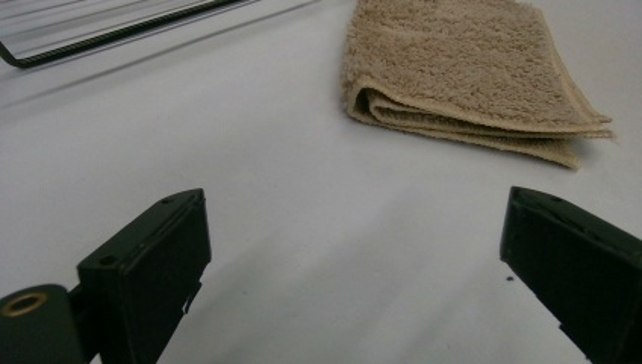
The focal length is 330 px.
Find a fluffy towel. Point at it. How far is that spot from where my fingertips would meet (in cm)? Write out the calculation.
Where the fingertips would meet: at (351, 201), depth ≈ 11.2 cm
Fluffy towel: at (456, 75), depth ≈ 16.6 cm
Forward = object depth - fingertip depth = 16.6 - 11.2 = 5.4 cm
Right of the fingertips ≈ 5.9 cm
Down from the fingertips ≈ -6.1 cm
Total distance = sqrt(forward^2 + right^2 + down^2) = sqrt(5.4^2 + 5.9^2 + (-6.1)^2) = 10.1 cm
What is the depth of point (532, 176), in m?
0.154
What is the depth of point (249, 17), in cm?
20.9
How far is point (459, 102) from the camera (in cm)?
15.4
